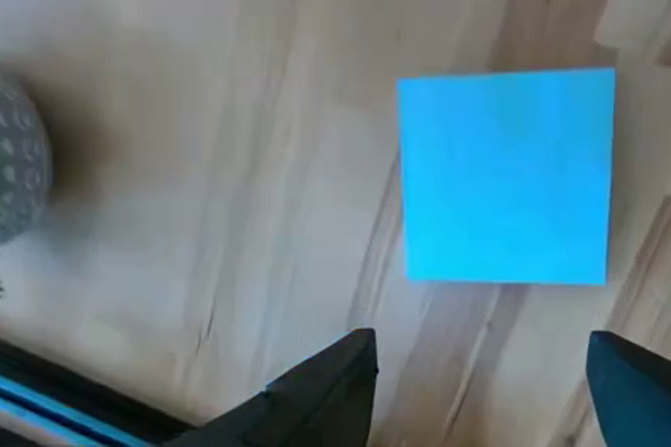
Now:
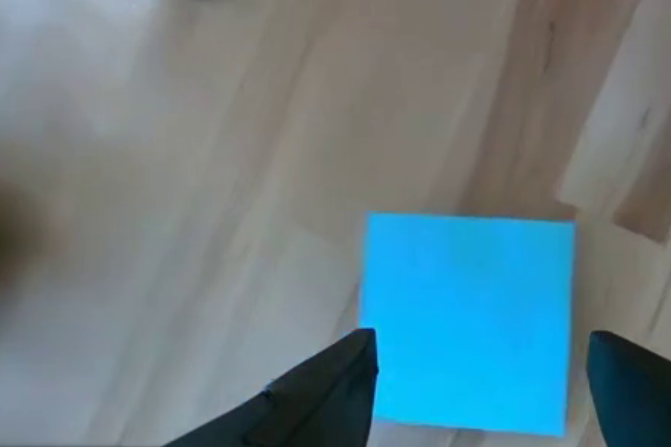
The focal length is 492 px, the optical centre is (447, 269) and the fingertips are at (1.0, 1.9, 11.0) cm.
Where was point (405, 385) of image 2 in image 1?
[447, 249]
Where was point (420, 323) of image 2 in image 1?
[459, 188]
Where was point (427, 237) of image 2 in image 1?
[461, 99]
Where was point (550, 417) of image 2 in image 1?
[592, 268]
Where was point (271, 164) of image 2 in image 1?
[297, 39]
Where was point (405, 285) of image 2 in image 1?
[442, 152]
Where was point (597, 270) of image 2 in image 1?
[640, 117]
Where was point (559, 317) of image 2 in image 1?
[599, 170]
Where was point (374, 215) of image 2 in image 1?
[406, 82]
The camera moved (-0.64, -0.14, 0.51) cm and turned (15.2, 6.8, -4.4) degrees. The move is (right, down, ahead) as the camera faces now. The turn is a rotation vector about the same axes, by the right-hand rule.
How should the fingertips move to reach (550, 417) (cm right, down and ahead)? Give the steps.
Match in image 1: (592, 268)
Lens distortion: small
With the camera's turn undone = (592, 268) rotated by (-15.2, -6.8, 4.4) degrees = (529, 409)
Disparity in x = 529 - 550 = -21 px
Pixels from centre = 529 - 447 = 82 px
Depth = (focal length × move right - pixels from centre × move ahead) / disparity = (492 × (-0.64) - 82 × 0.51) / (-21) = (-314.88 - 41.82) / (-21) = -356.7 / (-21) = 17.0 cm
Right of the camera = (x - centre x) × depth / focal length = (550 - 447) × 17.0 / 492 = 3.6 cm
Down from the camera = (y - centre y) × depth / focal length = (417 - 269) × 17.0 / 492 = 5.1 cm
Offset = (right, down, depth) - fingertips = (3.6, 5.1, 17.0) - (1.0, 1.9, 11.0) = (2.6, 3.2, 6.0) cm
Between the fingers? no
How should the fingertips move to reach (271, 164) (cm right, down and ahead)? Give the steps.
Match in image 1: (297, 39)
Lens distortion: small
With the camera's turn undone = (297, 39) rotated by (-15.2, -6.8, 4.4) degrees = (259, 166)
Disparity in x = 259 - 271 = -12 px
Pixels from centre = 259 - 447 = -188 px
Depth = (focal length × move right - pixels from centre × move ahead) / disparity = (492 × (-0.64) - (-188) × 0.51) / (-12) = (-314.88 - (-95.88)) / (-12) = -219 / (-12) = 18.2 cm
Right of the camera = (x - centre x) × depth / focal length = (271 - 447) × 18.2 / 492 = -6.5 cm
Down from the camera = (y - centre y) × depth / focal length = (164 - 269) × 18.2 / 492 = -3.9 cm
Offset = (right, down, depth) - fingertips = (-6.5, -3.9, 18.2) - (1.0, 1.9, 11.0) = (-7.5, -5.8, 7.2) cm
Between the fingers? no
